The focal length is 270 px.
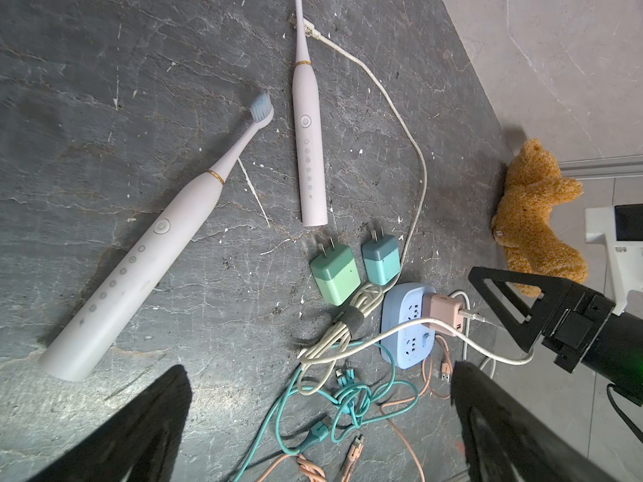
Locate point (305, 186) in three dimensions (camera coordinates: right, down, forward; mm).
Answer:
(-14, -47, 246)

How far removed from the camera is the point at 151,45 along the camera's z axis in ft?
0.572

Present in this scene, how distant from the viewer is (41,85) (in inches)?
5.70

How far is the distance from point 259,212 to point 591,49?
23.77 inches

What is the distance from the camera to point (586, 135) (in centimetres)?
60.0

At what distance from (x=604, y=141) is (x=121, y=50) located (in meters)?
0.892

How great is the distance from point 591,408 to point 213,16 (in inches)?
35.22

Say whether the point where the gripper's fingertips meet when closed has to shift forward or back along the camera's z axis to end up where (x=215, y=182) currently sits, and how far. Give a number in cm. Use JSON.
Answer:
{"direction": "forward", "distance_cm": 9.3}

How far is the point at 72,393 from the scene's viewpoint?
0.166 metres

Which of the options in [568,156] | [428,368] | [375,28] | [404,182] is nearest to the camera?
[375,28]

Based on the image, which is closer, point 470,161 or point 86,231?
point 86,231

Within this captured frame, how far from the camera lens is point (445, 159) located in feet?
1.453

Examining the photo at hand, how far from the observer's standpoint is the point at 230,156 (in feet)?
0.654

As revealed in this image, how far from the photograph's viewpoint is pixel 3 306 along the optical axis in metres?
0.144

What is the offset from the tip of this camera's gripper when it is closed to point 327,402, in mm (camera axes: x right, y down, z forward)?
(7, 121, 210)

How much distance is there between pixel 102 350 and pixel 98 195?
0.086 metres

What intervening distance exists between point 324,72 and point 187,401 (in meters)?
0.278

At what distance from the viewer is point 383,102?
13.04 inches

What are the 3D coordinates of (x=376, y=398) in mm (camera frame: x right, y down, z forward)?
(70, 184, 346)

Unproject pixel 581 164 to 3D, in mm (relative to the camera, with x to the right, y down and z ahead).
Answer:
(666, -185, 679)

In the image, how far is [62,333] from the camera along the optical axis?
15.0 centimetres

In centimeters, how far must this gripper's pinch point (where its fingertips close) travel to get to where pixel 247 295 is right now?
15.1

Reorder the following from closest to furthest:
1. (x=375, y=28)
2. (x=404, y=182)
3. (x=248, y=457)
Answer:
(x=248, y=457), (x=375, y=28), (x=404, y=182)

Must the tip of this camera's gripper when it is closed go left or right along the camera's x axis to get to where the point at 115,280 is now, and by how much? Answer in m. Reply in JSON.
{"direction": "left", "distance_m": 0.120}

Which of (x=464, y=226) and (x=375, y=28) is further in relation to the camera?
(x=464, y=226)

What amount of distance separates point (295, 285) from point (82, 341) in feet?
0.517
